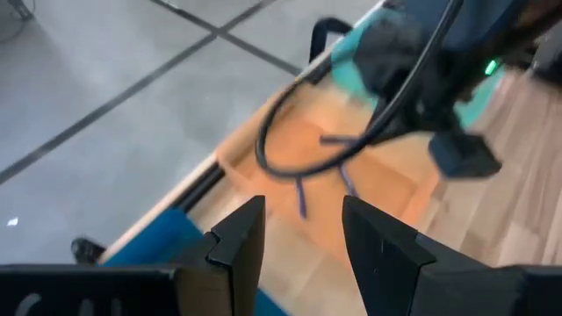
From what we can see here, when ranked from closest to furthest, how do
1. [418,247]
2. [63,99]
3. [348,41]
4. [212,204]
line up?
[418,247] → [212,204] → [348,41] → [63,99]

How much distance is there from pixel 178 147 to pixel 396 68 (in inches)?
58.22

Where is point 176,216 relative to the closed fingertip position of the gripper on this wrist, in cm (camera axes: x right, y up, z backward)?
(-13.6, -4.7, -22.6)

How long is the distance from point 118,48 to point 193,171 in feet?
6.895

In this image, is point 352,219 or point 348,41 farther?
point 348,41

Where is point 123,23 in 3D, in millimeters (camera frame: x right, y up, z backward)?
(-1266, 1091, -2234)

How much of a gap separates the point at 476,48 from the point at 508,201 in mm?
320

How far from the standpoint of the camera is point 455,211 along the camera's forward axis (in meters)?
0.398

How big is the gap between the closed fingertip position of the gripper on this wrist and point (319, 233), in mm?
285

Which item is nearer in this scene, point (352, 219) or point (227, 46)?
point (352, 219)

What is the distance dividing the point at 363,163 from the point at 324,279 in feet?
0.606

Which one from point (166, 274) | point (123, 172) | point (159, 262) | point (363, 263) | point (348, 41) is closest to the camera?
point (166, 274)

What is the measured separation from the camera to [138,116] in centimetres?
168.6

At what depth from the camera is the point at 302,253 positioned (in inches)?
14.49

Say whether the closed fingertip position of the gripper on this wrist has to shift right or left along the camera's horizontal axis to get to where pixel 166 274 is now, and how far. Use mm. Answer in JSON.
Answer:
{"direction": "left", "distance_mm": 25}

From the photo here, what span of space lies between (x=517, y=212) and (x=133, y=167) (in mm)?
1568

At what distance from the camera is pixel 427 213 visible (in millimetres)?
396

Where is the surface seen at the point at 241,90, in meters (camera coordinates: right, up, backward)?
(-0.264, 0.441, -1.793)

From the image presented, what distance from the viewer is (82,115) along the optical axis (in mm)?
1694

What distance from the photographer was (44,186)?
1433 millimetres

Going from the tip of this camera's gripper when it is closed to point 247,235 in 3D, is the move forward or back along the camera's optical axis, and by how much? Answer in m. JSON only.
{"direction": "back", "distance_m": 0.037}

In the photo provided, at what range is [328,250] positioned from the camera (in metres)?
0.369

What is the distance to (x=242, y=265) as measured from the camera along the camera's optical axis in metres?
0.065

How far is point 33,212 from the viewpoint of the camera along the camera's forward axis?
1.356 metres

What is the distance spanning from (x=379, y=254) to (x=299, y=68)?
1954 millimetres

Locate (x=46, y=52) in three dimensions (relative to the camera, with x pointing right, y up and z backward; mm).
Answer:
(-1698, 781, -2025)
